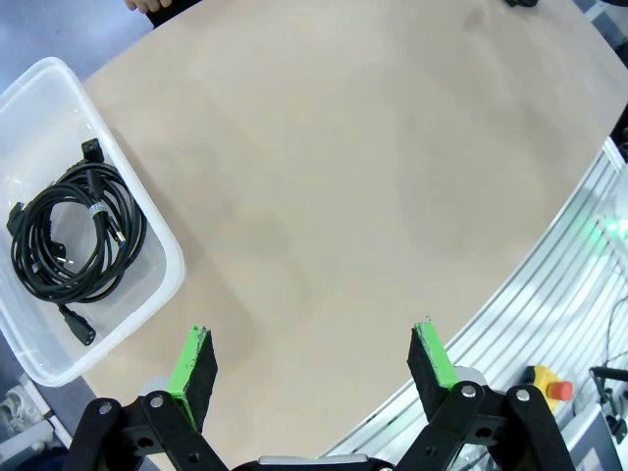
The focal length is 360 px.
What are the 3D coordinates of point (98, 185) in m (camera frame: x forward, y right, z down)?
(0.328, -0.229, -0.059)

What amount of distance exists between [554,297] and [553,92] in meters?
0.393

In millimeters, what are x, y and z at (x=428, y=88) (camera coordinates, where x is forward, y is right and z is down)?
(452, 162, -215)

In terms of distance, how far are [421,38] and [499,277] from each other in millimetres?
368

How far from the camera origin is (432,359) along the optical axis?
0.110 m

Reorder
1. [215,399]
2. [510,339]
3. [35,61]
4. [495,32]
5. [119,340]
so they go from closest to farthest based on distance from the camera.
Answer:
[119,340]
[215,399]
[495,32]
[510,339]
[35,61]

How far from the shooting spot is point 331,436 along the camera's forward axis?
0.382 meters

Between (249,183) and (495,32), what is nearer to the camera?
(249,183)

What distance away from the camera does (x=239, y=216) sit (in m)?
0.406

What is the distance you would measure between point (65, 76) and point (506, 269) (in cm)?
59.6

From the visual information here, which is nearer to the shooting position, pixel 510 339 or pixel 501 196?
pixel 501 196

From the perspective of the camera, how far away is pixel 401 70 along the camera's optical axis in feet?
1.484

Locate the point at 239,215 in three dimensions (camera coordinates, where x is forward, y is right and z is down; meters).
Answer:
(0.406, -0.085, -0.030)

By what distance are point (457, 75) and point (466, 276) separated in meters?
0.296

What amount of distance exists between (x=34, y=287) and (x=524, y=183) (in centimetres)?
63.9

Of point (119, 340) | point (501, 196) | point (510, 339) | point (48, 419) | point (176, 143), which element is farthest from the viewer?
point (48, 419)

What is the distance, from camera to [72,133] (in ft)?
1.266

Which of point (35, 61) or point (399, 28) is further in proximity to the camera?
point (35, 61)

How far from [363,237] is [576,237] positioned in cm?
53.8

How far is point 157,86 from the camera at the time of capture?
16.44 inches

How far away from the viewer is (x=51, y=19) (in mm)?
1341

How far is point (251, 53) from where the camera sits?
1.428 feet

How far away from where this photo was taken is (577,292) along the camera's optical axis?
59.7 centimetres
